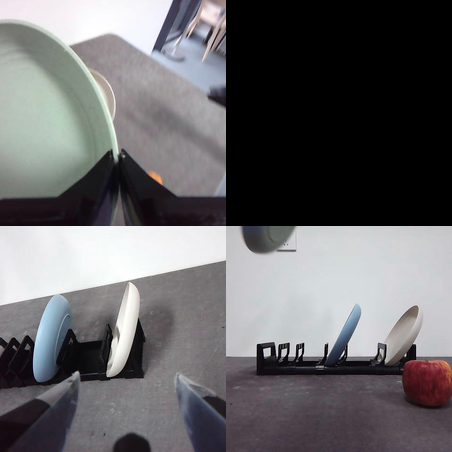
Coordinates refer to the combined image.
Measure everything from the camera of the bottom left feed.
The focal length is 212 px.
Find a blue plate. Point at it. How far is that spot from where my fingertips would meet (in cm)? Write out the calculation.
Where the fingertips would meet: at (128, 379), depth: about 13.4 cm
Blue plate: at (51, 336), depth: about 40.5 cm
Ahead = object depth - fingertip depth = 40.5 - 13.4 = 27.1 cm
Right of the fingertips: about -14.5 cm
Down from the fingertips: about -2.9 cm
Total distance = sqrt(ahead^2 + right^2 + down^2) = sqrt(27.1^2 + (-14.5)^2 + (-2.9)^2) = 30.9 cm
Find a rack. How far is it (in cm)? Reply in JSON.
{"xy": [73, 360], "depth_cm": 54.4}
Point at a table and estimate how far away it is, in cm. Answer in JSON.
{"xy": [210, 320], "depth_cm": 52.1}
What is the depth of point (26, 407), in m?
0.087
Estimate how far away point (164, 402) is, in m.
0.413
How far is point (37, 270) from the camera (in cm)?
77.0
